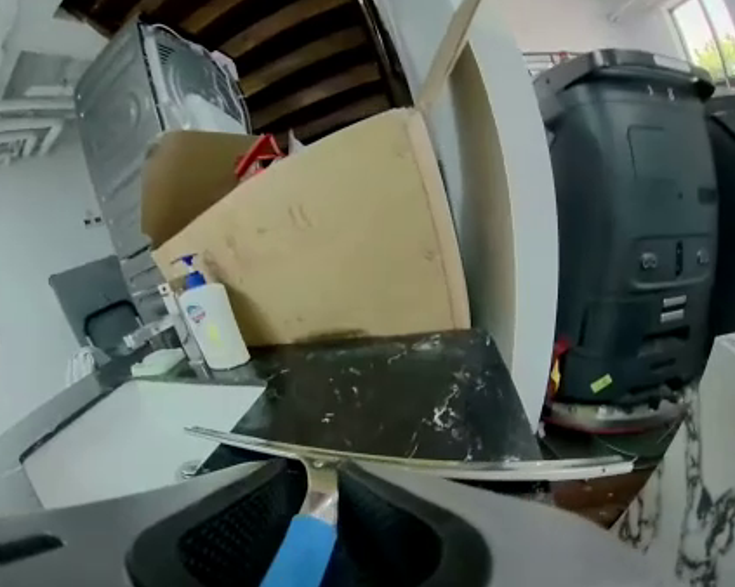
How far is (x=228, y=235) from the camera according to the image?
35.4cm

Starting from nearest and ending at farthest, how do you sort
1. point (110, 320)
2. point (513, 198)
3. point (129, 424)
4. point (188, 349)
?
point (129, 424) < point (188, 349) < point (513, 198) < point (110, 320)

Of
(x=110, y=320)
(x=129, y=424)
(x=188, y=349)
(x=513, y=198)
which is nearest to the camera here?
(x=129, y=424)

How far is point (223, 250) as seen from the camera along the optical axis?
36.9 centimetres

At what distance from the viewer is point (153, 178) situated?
1.213ft

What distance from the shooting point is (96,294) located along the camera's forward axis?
54.96 inches

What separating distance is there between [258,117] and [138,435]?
7.456 feet

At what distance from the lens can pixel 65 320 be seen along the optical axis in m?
1.127

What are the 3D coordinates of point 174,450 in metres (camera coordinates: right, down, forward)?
(-0.214, 0.177, 0.210)

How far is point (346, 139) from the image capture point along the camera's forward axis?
278 mm

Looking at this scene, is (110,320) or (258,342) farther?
(110,320)

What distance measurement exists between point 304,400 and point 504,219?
53.0cm

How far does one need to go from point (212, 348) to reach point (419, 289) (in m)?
0.333

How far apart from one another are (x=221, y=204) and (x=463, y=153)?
2.528 feet

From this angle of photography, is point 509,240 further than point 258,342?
Yes

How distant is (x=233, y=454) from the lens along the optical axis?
0.200 metres

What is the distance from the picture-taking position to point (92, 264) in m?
1.417

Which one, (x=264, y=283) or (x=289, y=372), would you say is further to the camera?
(x=264, y=283)

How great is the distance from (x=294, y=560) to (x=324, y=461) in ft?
0.271

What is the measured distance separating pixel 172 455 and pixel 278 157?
47.0 cm

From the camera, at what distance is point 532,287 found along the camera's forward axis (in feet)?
1.741

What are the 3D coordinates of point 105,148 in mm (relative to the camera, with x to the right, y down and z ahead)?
(-902, -586, 611)

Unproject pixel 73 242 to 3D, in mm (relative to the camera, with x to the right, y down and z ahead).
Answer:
(-2402, -559, 1365)
